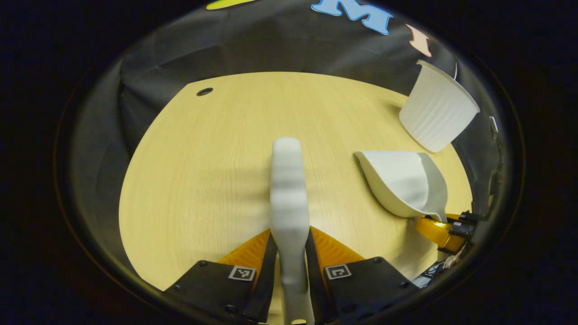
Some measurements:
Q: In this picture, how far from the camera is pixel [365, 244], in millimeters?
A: 150 mm
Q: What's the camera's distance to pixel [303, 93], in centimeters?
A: 35.4 cm
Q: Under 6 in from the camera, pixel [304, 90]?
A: nope
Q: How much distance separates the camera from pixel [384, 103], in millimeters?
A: 393 mm
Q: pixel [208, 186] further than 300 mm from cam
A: nope
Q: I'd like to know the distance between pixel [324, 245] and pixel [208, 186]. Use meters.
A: 0.178 m
